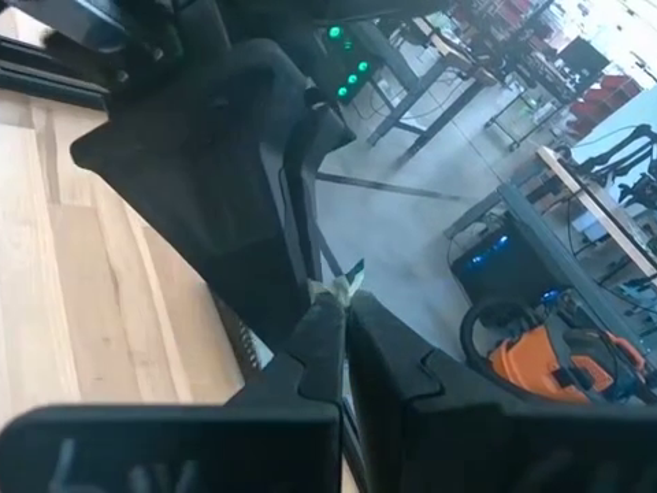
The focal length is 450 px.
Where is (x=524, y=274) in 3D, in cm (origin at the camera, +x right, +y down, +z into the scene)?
(115.5, 16.5, 274.4)

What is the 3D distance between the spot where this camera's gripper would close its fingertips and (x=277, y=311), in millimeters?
21

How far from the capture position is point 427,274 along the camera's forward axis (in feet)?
9.001

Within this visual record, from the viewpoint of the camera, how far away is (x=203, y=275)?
4.91 inches

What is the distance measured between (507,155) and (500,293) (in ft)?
7.984

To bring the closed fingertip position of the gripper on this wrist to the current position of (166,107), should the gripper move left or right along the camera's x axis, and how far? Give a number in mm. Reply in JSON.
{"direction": "left", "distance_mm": 42}

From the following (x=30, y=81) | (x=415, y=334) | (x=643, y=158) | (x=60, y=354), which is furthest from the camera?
(x=643, y=158)

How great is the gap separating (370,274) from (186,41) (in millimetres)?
2265

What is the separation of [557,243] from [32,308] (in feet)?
9.728

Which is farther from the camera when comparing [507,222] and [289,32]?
[507,222]

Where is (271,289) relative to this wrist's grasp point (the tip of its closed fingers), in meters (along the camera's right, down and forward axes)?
(-0.016, -0.006, 0.013)

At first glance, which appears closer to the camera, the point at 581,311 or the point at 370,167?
the point at 581,311

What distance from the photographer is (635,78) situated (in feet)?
13.436

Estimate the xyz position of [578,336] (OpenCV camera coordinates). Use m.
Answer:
(1.199, 0.432, 2.255)

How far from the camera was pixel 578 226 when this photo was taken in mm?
2958

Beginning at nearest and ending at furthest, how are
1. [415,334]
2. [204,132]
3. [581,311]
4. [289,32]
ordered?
[415,334] → [204,132] → [289,32] → [581,311]

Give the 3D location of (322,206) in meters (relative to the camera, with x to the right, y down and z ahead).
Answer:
(-0.040, -0.225, 2.473)

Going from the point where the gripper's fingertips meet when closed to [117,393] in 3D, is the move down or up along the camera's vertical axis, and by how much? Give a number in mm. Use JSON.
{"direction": "down", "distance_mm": 104}

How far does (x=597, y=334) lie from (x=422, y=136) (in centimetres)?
233.6

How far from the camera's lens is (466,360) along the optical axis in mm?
2354

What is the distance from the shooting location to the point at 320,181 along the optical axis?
2.637 metres

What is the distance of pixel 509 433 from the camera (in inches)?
1.45

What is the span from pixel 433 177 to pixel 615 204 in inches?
51.97

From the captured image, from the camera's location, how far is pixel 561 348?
2185mm

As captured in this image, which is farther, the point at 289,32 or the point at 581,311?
the point at 581,311

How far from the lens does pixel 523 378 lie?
2.201 m

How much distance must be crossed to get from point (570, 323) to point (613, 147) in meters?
1.559
